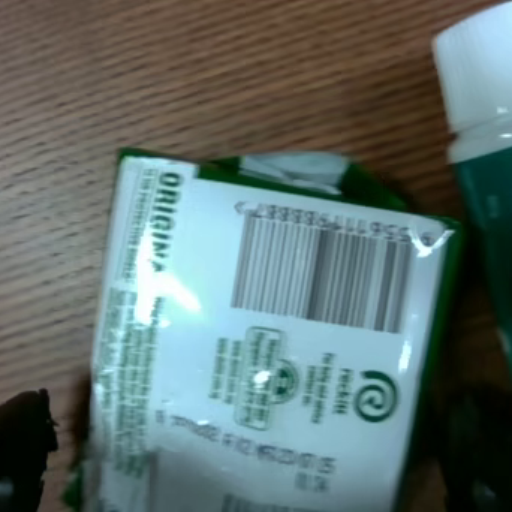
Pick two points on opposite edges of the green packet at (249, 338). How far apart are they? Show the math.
Physical size: about 5.4 cm
Opposite edges: (98, 314), (428, 367)
Apparent size = sqrt((428 - 98)^2 + (367 - 314)^2) = 334 px
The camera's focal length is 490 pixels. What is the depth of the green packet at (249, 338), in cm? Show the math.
Depth = focal length * physical size / apparent size = 490 * 5.4 / 334 = 7.9 cm
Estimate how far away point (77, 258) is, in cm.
10.7
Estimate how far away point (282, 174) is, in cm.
9.4
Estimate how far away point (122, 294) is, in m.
0.08
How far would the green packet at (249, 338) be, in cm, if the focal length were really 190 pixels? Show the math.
Depth = focal length * physical size / apparent size = 190 * 5.4 / 334 = 3.1 cm
